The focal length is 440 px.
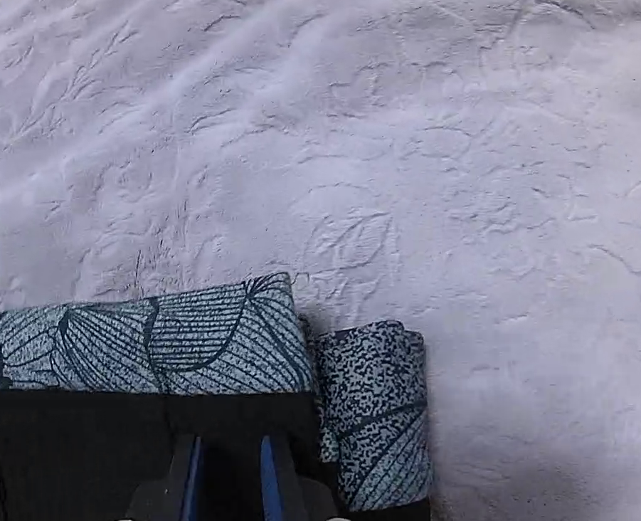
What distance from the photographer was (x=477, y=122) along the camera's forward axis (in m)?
0.15

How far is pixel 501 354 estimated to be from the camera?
0.434ft

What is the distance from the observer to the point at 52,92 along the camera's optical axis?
0.687 feet

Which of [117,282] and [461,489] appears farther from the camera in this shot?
[117,282]

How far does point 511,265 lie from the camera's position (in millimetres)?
139

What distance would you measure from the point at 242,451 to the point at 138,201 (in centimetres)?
12.1

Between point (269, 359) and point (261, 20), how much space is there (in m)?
0.15

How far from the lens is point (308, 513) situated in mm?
76

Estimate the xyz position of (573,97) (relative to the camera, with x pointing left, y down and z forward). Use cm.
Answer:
(-10.3, -6.8, 14.5)

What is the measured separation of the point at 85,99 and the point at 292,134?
0.391ft

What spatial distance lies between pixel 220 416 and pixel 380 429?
4.5 cm

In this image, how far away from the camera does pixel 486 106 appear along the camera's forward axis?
0.507ft

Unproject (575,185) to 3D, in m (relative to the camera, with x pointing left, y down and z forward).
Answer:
(-0.093, -0.031, 0.139)

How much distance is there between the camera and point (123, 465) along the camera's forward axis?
10.9 centimetres

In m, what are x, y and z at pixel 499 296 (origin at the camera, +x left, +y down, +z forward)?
(-0.060, 0.010, 0.138)

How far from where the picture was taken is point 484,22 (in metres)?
0.16

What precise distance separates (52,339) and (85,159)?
105 millimetres

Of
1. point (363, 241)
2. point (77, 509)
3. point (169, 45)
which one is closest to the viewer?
point (77, 509)

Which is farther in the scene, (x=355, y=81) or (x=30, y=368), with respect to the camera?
(x=355, y=81)

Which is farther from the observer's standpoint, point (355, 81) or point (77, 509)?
point (355, 81)

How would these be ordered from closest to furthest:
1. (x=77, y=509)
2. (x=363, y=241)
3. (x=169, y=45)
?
1. (x=77, y=509)
2. (x=363, y=241)
3. (x=169, y=45)

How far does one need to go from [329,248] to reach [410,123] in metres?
0.06

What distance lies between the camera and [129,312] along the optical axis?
12.8cm
